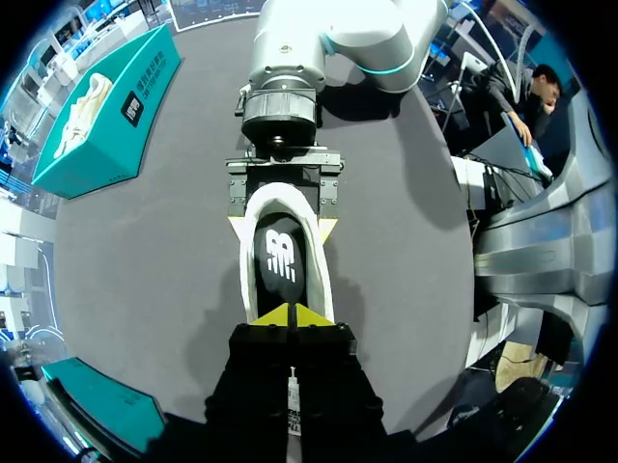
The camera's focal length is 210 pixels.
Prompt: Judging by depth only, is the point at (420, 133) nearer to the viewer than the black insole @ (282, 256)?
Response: No.

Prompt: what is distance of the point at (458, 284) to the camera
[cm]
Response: 27.7

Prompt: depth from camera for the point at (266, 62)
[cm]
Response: 16.5

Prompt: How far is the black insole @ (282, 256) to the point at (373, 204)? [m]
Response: 0.158

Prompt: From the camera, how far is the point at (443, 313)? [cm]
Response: 26.7

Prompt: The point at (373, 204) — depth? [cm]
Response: 28.9

